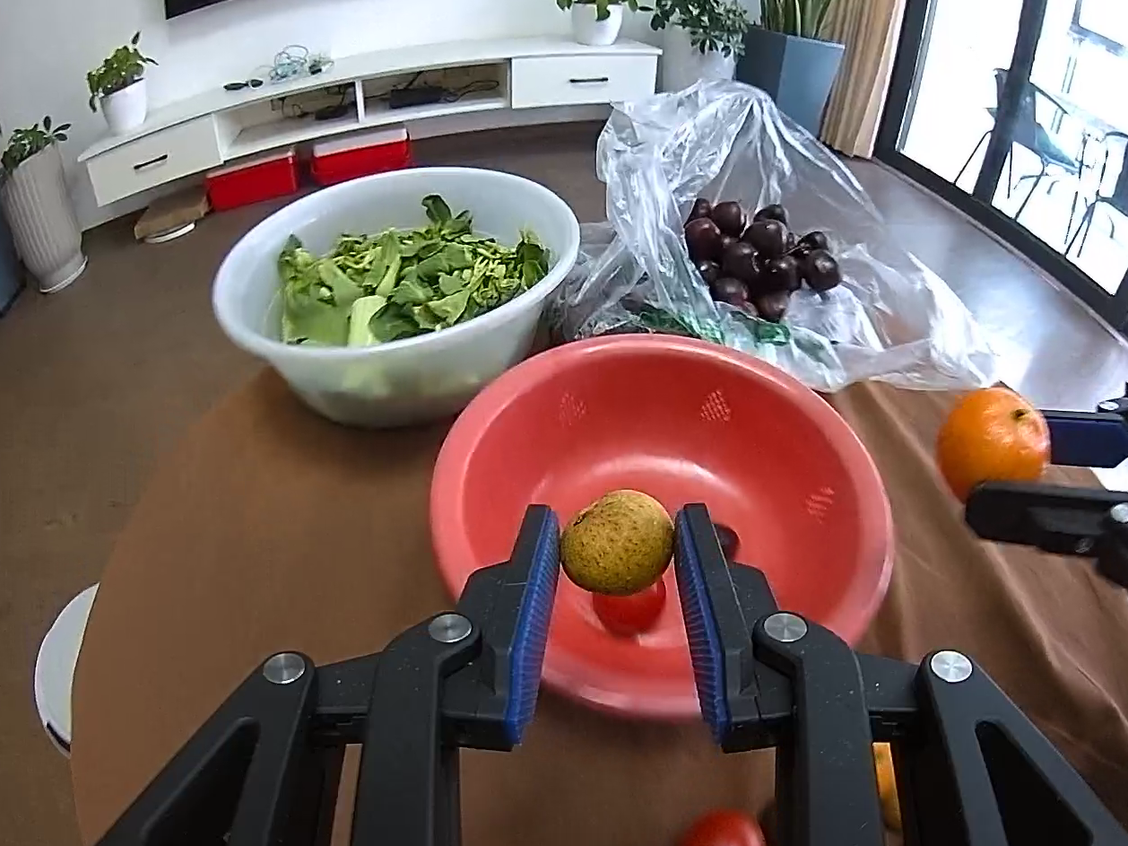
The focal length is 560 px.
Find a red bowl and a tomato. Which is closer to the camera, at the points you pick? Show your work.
Red bowl: at (674, 419), depth: about 31.2 cm
Tomato: at (634, 614), depth: about 23.2 cm
Comparison: 23.2 < 31.2
Closer to the camera: tomato
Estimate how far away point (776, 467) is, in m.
0.277
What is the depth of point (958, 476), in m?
0.130
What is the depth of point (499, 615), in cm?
7.8
